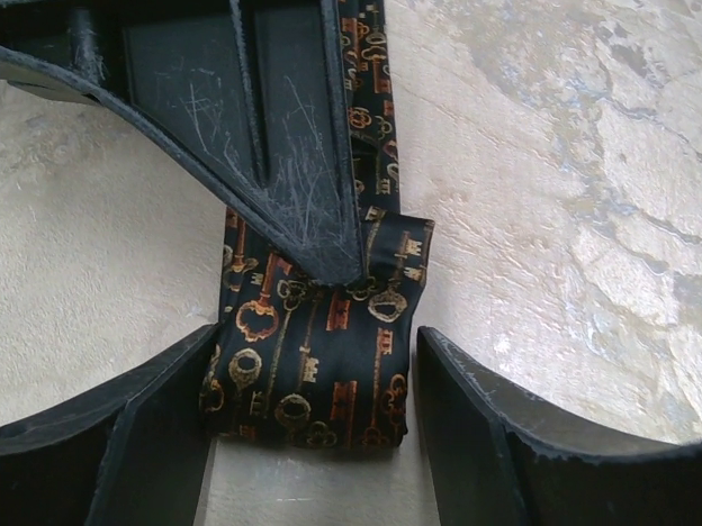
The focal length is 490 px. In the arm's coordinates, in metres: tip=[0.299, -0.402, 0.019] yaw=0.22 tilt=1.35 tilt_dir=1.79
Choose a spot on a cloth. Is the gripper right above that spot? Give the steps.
Cloth: pixel (305, 388)
Going straight down, the gripper lands at: (318, 338)
Error right in the picture ≈ -0.003 m
Error up in the picture ≈ -0.019 m
Picture right, in the arm's axes = (cos(yaw), sin(yaw)) = (cos(0.22), sin(0.22)) = (0.976, 0.218)
Picture up, in the arm's axes = (-sin(yaw), cos(yaw)) = (-0.218, 0.976)
Move = error right × picture right + error up × picture up = -0.003 × (0.976, 0.218) + (-0.019) × (-0.218, 0.976) = (0.001, -0.019) m
New position = tip + move = (0.299, -0.402) + (0.001, -0.019) = (0.300, -0.421) m
Distance to move = √(0.001² + (-0.019)²) = 0.019 m
Lined up (within 0.02 m)? 0.019 < 0.02, so yes
